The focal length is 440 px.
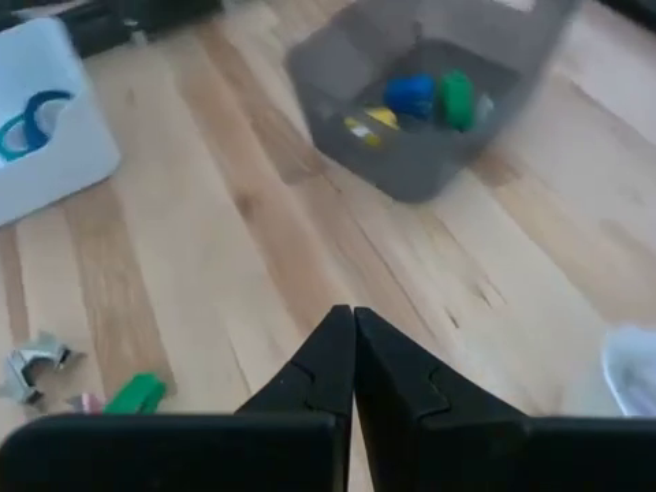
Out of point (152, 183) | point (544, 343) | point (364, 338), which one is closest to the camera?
point (364, 338)

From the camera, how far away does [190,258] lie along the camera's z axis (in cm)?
33.7

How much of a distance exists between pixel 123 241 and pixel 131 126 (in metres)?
0.13

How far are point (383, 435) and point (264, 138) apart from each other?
350mm

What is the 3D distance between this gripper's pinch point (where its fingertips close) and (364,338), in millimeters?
25

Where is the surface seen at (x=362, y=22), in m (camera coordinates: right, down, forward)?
(0.028, -0.183, 0.365)

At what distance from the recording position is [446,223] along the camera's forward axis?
331 millimetres

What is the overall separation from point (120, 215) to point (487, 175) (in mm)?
299

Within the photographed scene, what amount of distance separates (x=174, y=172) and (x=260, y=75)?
0.14 metres

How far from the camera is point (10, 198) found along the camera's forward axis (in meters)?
0.35

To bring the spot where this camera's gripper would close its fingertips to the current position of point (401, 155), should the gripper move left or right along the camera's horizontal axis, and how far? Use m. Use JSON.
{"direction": "right", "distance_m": 0.043}

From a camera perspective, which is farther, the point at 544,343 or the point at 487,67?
the point at 487,67

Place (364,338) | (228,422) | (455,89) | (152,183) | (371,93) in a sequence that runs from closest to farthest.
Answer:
(228,422)
(364,338)
(455,89)
(152,183)
(371,93)

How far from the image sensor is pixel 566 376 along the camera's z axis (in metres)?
0.27

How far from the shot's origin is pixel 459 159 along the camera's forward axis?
327 millimetres

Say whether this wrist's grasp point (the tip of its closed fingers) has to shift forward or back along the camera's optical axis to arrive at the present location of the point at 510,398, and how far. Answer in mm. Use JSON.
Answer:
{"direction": "forward", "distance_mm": 157}

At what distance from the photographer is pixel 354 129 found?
0.31 meters

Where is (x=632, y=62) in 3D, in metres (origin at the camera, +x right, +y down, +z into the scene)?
(0.265, -0.160, 0.397)

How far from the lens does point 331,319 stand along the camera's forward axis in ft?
0.31

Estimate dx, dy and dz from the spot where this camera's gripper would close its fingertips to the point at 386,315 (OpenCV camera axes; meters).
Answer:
(0.033, 0.027, 0.191)

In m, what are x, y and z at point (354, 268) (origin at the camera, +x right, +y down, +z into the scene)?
(0.019, 0.016, 0.320)

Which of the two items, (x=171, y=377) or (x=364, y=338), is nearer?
(x=364, y=338)

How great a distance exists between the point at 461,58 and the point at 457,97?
92mm

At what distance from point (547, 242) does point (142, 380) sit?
287 millimetres

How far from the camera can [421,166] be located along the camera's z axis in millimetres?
306

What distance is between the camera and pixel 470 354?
281 millimetres
